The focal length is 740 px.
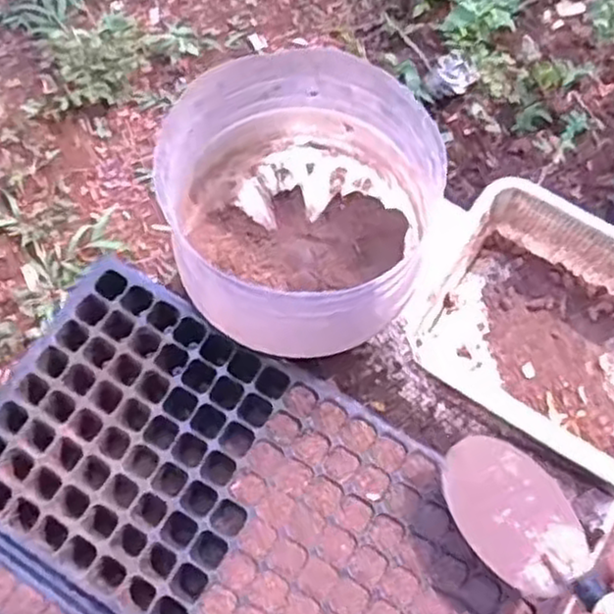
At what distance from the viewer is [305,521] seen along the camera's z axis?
0.672 meters

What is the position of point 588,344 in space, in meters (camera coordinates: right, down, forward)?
(0.287, 0.038, 0.774)

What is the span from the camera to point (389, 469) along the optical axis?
2.259ft

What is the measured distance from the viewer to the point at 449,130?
164.7cm

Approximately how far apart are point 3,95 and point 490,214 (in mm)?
1241

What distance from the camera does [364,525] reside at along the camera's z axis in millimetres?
672

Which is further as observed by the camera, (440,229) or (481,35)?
(481,35)

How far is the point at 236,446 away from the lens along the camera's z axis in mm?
710

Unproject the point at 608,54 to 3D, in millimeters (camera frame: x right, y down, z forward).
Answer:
(667, -560, 1671)

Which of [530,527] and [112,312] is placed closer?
[530,527]

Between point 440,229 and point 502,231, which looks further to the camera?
point 502,231

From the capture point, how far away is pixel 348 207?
81.0 cm

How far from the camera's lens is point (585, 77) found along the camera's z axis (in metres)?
1.626

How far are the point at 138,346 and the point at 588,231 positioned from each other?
0.462m

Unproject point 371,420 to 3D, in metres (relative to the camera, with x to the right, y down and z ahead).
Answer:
(0.060, 0.107, 0.706)

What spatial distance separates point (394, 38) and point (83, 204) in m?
0.836

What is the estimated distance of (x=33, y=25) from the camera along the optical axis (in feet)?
5.619

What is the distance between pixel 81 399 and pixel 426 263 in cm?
35.3

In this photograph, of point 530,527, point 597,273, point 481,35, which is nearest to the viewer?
point 530,527

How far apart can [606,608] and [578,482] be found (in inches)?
7.99

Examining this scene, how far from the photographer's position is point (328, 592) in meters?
0.651

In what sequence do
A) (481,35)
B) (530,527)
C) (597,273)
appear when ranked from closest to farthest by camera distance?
(530,527) < (597,273) < (481,35)

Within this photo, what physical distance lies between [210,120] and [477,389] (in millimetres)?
370
